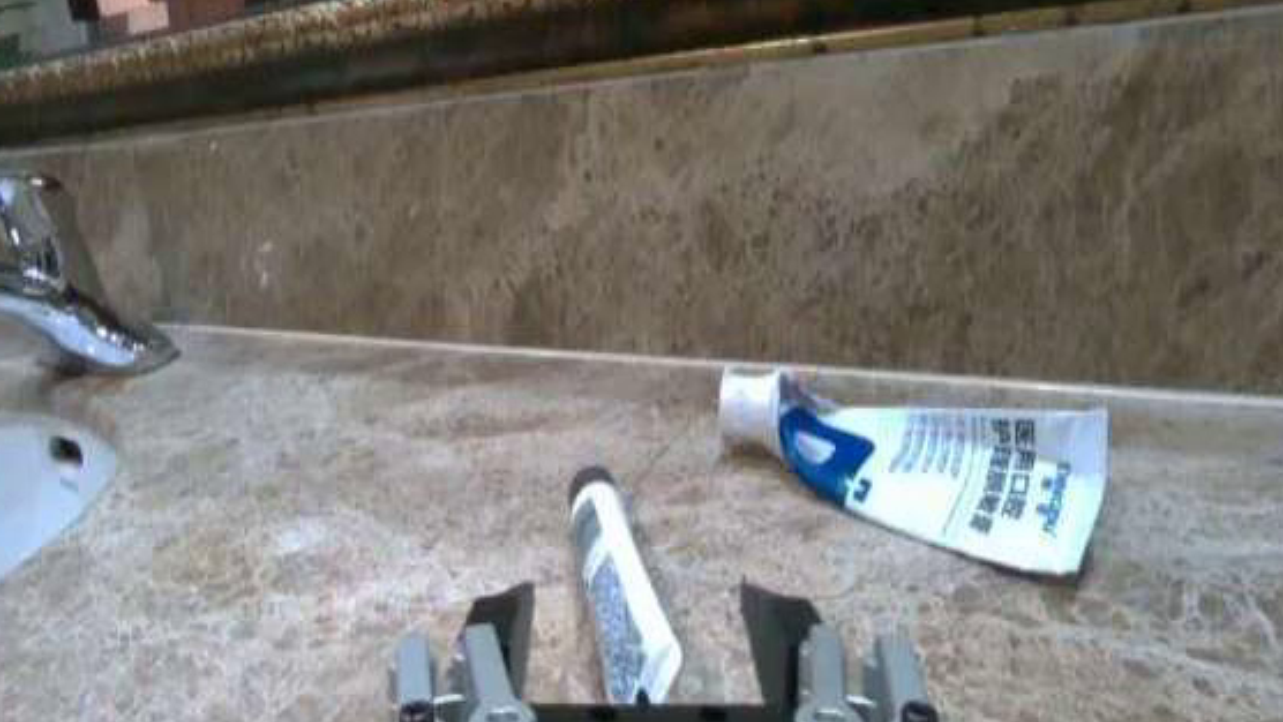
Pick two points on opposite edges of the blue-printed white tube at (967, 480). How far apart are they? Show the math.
Real size ~ 11.8 cm
Edges: (774, 458), (1104, 496)
Apparent size = sqrt((1104 - 774)**2 + (496 - 458)**2) = 332 px
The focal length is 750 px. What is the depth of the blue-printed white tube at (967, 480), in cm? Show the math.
Depth = focal length * real size / apparent size = 750 * 11.8 / 332 = 26.7 cm
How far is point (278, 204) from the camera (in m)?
0.558
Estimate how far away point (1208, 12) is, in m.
0.298
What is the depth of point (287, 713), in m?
0.244
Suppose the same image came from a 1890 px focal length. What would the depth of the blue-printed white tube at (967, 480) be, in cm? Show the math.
Depth = focal length * real size / apparent size = 1890 * 11.8 / 332 = 67.2 cm
